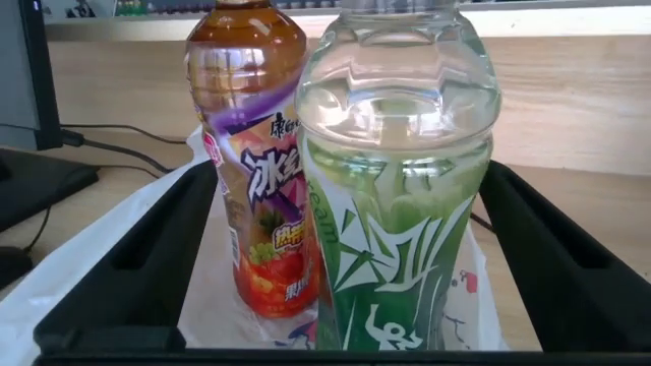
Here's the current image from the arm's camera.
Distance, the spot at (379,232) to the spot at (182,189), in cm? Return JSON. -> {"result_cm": 6.3}
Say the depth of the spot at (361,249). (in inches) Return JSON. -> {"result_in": 4.5}
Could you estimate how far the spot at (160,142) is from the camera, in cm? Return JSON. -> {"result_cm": 49.2}
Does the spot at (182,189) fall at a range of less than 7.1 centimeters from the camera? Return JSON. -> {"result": false}
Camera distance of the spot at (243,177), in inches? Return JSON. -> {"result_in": 6.6}
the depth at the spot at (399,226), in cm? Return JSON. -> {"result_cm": 10.3}
